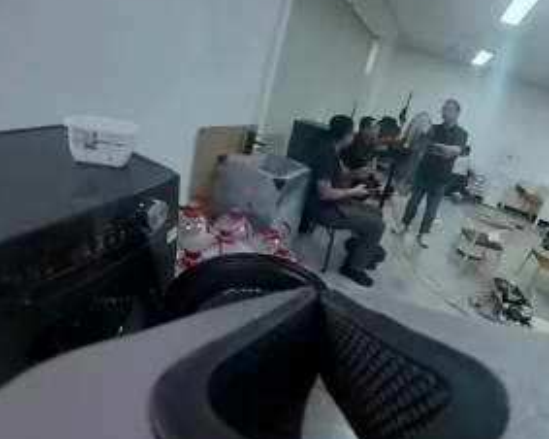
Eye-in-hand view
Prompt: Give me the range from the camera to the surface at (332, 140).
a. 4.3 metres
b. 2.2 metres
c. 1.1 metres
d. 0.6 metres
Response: b

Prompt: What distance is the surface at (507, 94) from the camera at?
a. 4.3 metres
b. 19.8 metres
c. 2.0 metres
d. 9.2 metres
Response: a

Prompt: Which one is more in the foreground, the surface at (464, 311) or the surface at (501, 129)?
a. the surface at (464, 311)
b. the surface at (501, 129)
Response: a

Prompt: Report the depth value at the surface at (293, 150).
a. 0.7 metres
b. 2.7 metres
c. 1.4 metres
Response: b

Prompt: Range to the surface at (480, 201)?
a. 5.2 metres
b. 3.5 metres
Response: a

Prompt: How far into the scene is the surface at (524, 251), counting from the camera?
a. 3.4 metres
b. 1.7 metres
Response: a

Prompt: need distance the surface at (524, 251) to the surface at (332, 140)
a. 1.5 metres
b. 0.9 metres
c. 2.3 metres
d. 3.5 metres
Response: d

